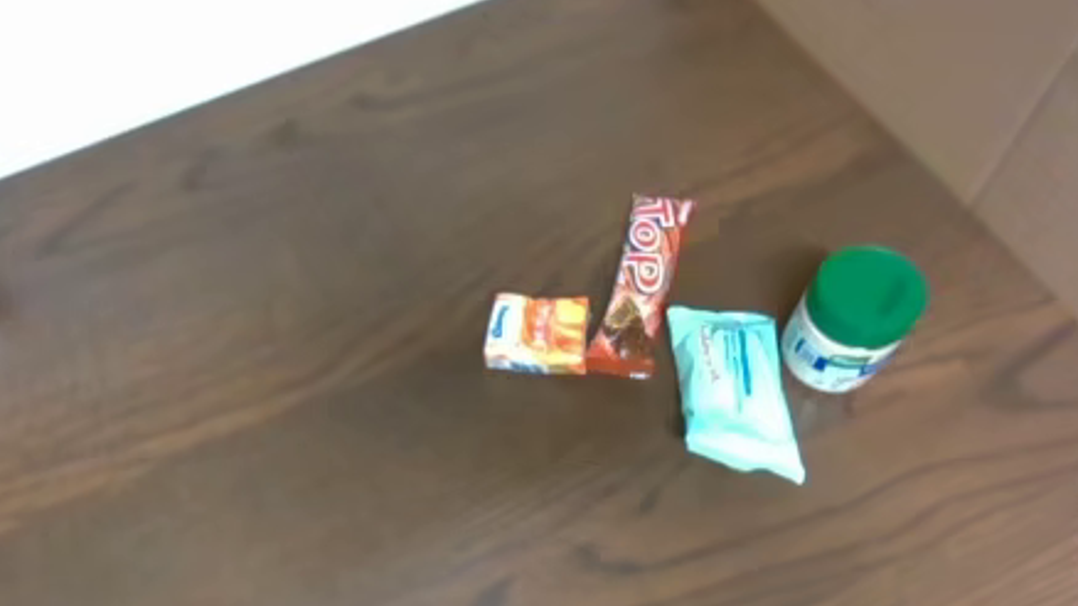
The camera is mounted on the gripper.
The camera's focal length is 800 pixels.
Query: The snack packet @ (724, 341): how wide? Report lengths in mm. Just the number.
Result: 64
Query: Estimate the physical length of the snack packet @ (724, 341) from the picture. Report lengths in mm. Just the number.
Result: 109
